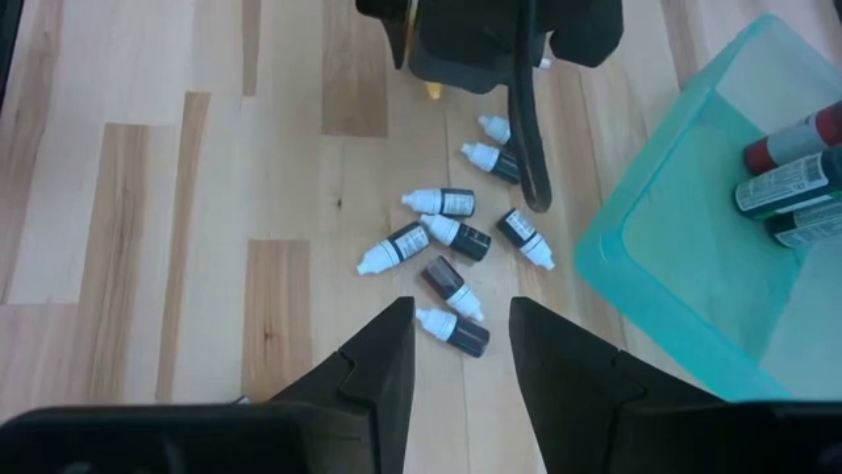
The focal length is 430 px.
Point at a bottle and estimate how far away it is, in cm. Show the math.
Location: (516, 225)
Edges: (504, 215), (554, 265)
Size in the image = sqrt((554 - 504)^2 + (265 - 215)^2) = 71 px
True size: about 4.9 cm
Depth = focal length * true size / size in the image = 430 * 4.9 / 71 = 29.7 cm
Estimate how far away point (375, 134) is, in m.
0.301
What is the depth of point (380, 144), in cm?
30.0
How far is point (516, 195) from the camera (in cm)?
31.3
